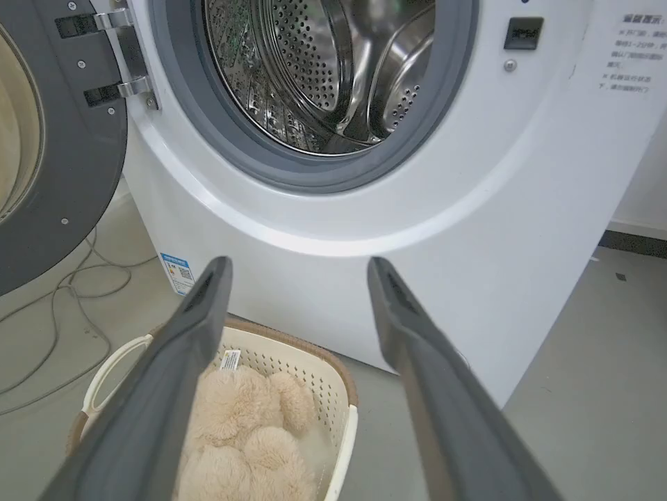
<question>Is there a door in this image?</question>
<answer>Yes.</answer>
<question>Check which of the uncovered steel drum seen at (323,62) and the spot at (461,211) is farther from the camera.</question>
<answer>The uncovered steel drum seen at (323,62).</answer>
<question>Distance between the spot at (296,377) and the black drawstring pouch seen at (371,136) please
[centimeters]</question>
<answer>I can't find the black drawstring pouch in this picture.</answer>
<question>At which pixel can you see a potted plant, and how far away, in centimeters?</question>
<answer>This image doesn't seem to have a potted plant in it.</answer>
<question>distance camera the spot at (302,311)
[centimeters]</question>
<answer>53.4cm.</answer>
